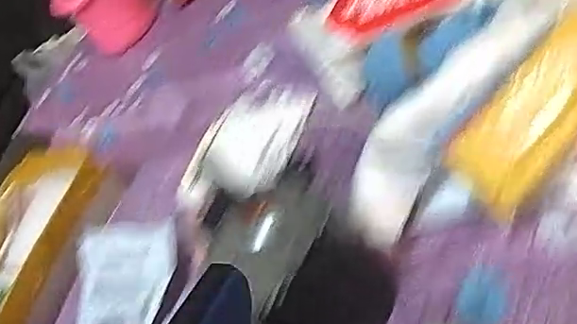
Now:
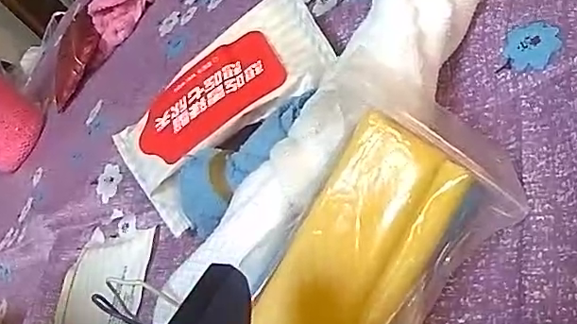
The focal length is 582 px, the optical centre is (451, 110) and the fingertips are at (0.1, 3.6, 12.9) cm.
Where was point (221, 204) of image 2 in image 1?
[405, 75]
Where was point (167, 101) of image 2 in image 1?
out of view
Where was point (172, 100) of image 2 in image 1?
out of view
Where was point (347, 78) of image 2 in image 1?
out of view
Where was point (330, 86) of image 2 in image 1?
out of view
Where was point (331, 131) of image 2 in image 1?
[535, 19]
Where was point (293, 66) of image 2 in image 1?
out of view
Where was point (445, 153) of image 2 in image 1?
out of view
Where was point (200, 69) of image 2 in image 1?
out of view
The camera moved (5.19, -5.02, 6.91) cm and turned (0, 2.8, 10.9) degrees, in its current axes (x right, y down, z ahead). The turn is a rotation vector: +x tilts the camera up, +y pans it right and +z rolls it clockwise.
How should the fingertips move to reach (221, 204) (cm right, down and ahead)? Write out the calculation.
Match in image 1: (405, 75)
Lens distortion: too large to triangulate
Estimated depth ≈ 21.4 cm
Right of the camera ≈ -9.1 cm
Down from the camera ≈ 3.7 cm
Offset = (right, down, depth) − fingertips = (-9.1, 3.7, 21.4) − (0.1, 3.6, 12.9) = (-9.2, 0.1, 8.5) cm
Between the fingers? no
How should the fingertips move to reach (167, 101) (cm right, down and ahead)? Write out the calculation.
Match in image 1: out of view, so can't triangulate
Estimated depth ≈ 24.8 cm
Right of the camera ≈ -13.2 cm
Down from the camera ≈ -0.4 cm
Offset = (right, down, depth) − fingertips = (-13.2, -0.4, 24.8) − (0.1, 3.6, 12.9) = (-13.3, -4.0, 11.9) cm
Between the fingers? no
